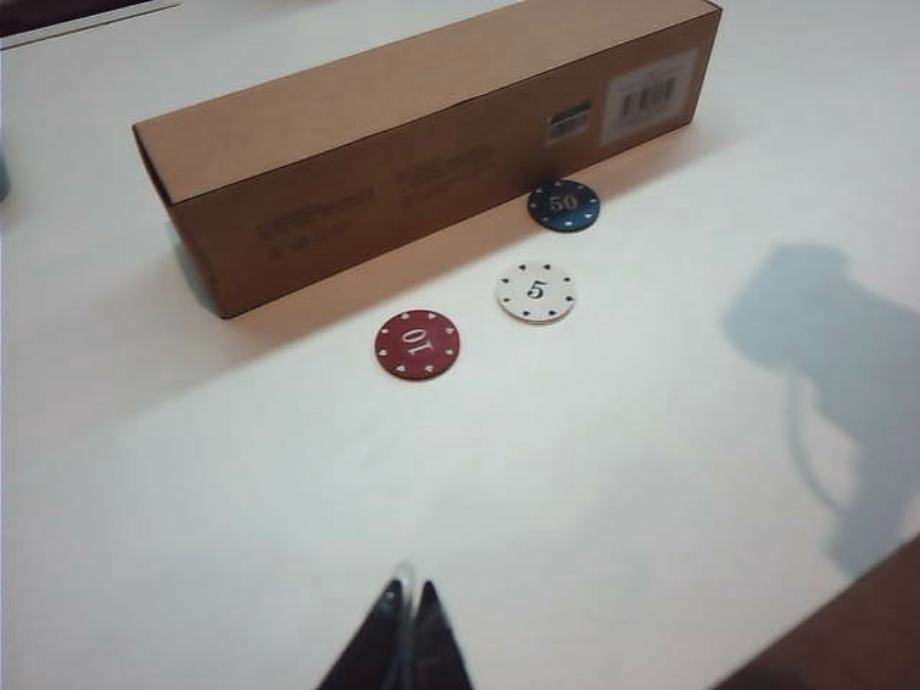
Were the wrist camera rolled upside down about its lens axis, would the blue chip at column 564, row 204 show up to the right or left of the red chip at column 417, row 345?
left
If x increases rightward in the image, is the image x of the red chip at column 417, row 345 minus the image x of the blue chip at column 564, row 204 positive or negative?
negative
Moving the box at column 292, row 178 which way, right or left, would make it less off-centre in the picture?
right
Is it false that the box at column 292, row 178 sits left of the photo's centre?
no
